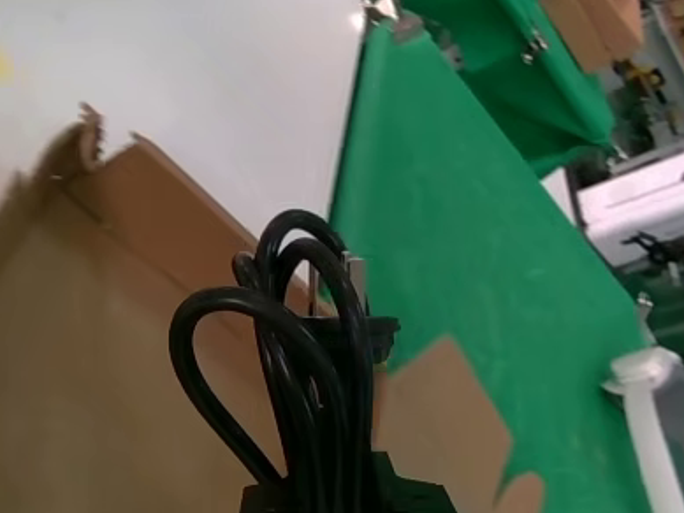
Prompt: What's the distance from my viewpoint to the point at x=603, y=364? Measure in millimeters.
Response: 730 millimeters.

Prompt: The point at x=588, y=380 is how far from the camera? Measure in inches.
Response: 26.7 inches.

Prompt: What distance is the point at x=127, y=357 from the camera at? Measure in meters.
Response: 0.294 meters.

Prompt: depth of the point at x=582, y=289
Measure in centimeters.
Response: 76.1 centimeters.

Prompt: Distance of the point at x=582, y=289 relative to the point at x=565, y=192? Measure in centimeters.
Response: 196.7 centimeters.

